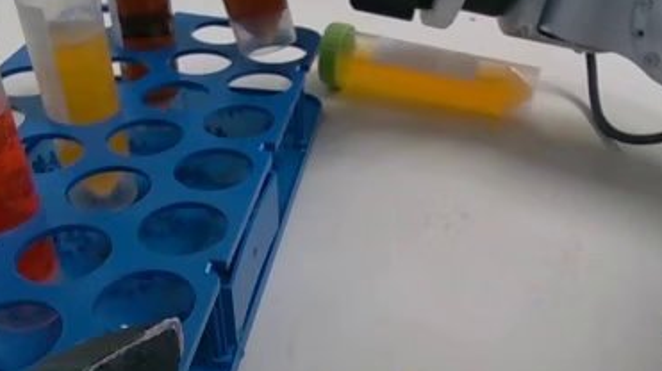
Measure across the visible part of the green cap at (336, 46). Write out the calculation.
Physical span ≈ 3.2 cm
Opposite edges: (324, 82), (345, 23)
Apparent span = √((345 - 324)² + (82 - 23)²) = 63 px
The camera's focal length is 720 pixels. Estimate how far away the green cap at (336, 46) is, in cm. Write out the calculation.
Depth = focal length · physical span / apparent span = 720 · 3.2 / 63 = 36.6 cm
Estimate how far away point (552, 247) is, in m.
0.29
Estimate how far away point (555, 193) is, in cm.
32.2
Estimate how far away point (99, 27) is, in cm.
25.7
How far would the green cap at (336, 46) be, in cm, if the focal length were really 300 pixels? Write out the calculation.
Depth = focal length · physical span / apparent span = 300 · 3.2 / 63 = 15.2 cm
